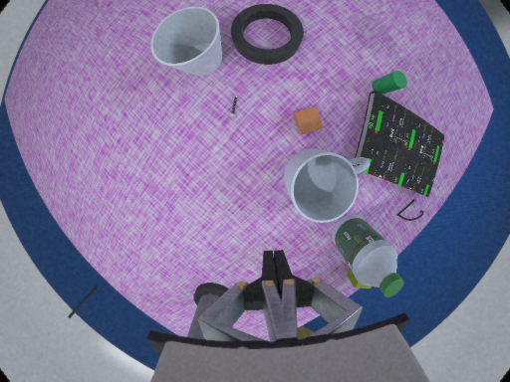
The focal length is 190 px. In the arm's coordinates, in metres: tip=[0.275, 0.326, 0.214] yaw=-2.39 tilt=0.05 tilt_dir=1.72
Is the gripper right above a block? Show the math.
Block: at (308, 120)
Where the gripper would land: (267, 192)
Error right in the picture ≈ 0.059 m
Error up in the picture ≈ 0.112 m
Picture right, in the arm's axes = (cos(yaw), sin(yaw)) = (cos(-2.39), sin(-2.39)) = (-0.731, -0.683)
Picture up, in the arm's axes = (-sin(yaw), cos(yaw)) = (0.683, -0.731)
Move = error right × picture right + error up × picture up = 0.059 × (-0.731, -0.683) + 0.112 × (0.683, -0.731) = (0.033, -0.122) m
Target = tip + move = (0.275, 0.326) + (0.033, -0.122) = (0.308, 0.204) m
Distance to move = √(0.033² + (-0.122)²) = 0.126 m
Lined up (within 0.02 m)? 0.126 ≥ 0.02, so no
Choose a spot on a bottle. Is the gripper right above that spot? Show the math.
Bottle: at (368, 255)
Where the gripper would land: (267, 192)
Error right in the picture ≈ 0.128 m
Error up in the picture ≈ -0.054 m
Picture right, in the arm's axes = (cos(yaw), sin(yaw)) = (cos(-2.39), sin(-2.39)) = (-0.731, -0.683)
Picture up, in the arm's axes = (-sin(yaw), cos(yaw)) = (0.683, -0.731)
Move = error right × picture right + error up × picture up = 0.128 × (-0.731, -0.683) + (-0.054) × (0.683, -0.731) = (-0.130, -0.048) m
Target = tip + move = (0.275, 0.326) + (-0.130, -0.048) = (0.145, 0.278) m
Distance to move = √((-0.130)² + (-0.048)²) = 0.139 m
Lined up (within 0.02 m)? 0.139 ≥ 0.02, so no
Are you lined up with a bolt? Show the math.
Bolt: at (233, 108)
Where the gripper would land: (267, 192)
Error right in the picture ≈ -0.047 m
Error up in the picture ≈ 0.133 m
Picture right, in the arm's axes = (cos(yaw), sin(yaw)) = (cos(-2.39), sin(-2.39)) = (-0.731, -0.683)
Picture up, in the arm's axes = (-sin(yaw), cos(yaw)) = (0.683, -0.731)
Move = error right × picture right + error up × picture up = -0.047 × (-0.731, -0.683) + 0.133 × (0.683, -0.731) = (0.125, -0.065) m
Target = tip + move = (0.275, 0.326) + (0.125, -0.065) = (0.400, 0.261) m
Distance to move = √(0.125² + (-0.065)²) = 0.141 m
Lined up (within 0.02 m)? 0.141 ≥ 0.02, so no
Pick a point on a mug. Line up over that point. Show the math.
Mug: at (323, 183)
Where the gripper would land: (267, 192)
Error right in the picture ≈ 0.089 m
Error up in the picture ≈ 0.015 m
Picture right, in the arm's axes = (cos(yaw), sin(yaw)) = (cos(-2.39), sin(-2.39)) = (-0.731, -0.683)
Picture up, in the arm's axes = (-sin(yaw), cos(yaw)) = (0.683, -0.731)
Move = error right × picture right + error up × picture up = 0.089 × (-0.731, -0.683) + 0.015 × (0.683, -0.731) = (-0.055, -0.072) m
Target = tip + move = (0.275, 0.326) + (-0.055, -0.072) = (0.220, 0.254) m
Distance to move = √((-0.055)² + (-0.072)²) = 0.091 m
Lined up before the move (within 0.02 m)? 0.091 ≥ 0.02, so no
